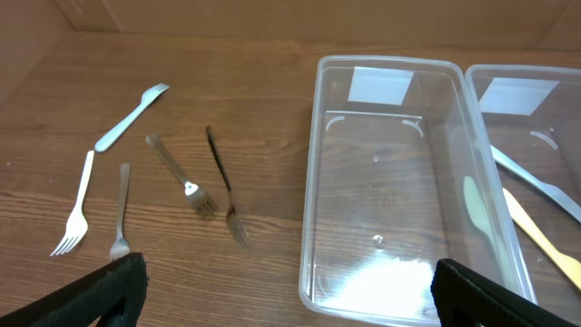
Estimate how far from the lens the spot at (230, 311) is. 322mm
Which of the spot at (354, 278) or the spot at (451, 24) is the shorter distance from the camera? The spot at (354, 278)
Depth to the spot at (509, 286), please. 250mm
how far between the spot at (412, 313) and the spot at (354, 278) 70mm
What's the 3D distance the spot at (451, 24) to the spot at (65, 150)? 677mm
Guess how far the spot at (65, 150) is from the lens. 447mm
